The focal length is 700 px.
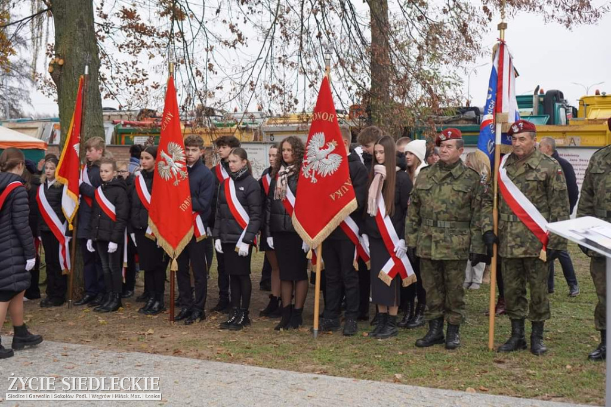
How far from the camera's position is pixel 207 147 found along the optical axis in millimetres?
14883

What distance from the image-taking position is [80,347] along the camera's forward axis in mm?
7020

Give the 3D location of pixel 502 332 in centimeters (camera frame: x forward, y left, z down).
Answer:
(757, -212, 138)

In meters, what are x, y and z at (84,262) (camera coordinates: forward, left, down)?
(9.45, 2.96, 0.80)

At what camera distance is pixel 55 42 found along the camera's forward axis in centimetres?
1042

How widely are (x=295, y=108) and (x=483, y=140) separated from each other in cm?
457

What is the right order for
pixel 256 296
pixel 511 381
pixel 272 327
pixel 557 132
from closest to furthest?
pixel 511 381
pixel 272 327
pixel 256 296
pixel 557 132

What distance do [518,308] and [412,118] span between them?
4.89 m

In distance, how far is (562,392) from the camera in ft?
18.0

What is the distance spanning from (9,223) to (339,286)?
345cm

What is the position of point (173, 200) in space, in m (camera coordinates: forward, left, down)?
(8.24, 1.55, -0.03)

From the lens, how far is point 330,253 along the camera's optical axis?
305 inches

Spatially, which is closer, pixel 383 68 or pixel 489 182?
pixel 489 182

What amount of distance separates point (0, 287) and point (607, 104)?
13.8 m

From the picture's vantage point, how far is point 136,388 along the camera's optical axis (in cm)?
564

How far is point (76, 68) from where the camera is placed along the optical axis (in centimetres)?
1025

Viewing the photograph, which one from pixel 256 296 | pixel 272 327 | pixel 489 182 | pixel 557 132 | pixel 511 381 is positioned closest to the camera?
pixel 511 381

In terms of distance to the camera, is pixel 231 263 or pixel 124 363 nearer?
pixel 124 363

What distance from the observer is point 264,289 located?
10641 millimetres

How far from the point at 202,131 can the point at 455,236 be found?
651 centimetres

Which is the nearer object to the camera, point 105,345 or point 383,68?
point 105,345

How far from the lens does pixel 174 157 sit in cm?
829

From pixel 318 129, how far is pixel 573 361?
3414 mm
